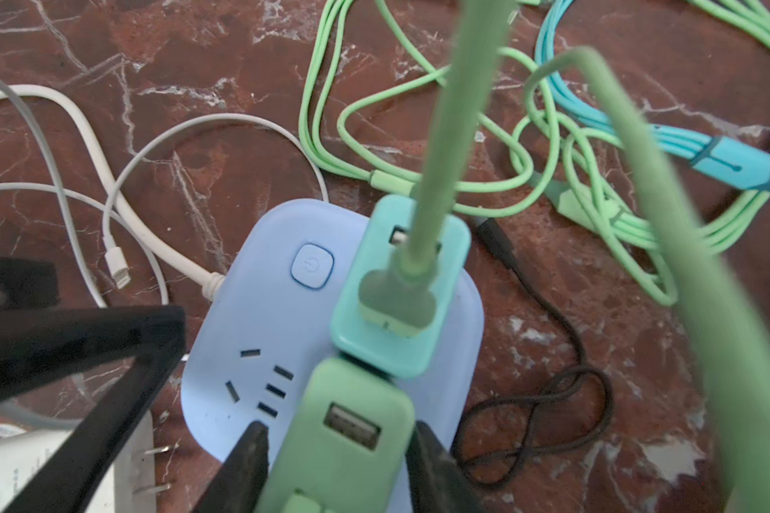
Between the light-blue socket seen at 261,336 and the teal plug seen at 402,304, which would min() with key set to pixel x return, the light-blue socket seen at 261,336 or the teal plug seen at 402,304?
the light-blue socket
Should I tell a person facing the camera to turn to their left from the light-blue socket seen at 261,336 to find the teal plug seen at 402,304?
yes
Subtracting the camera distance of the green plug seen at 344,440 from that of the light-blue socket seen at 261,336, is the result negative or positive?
positive
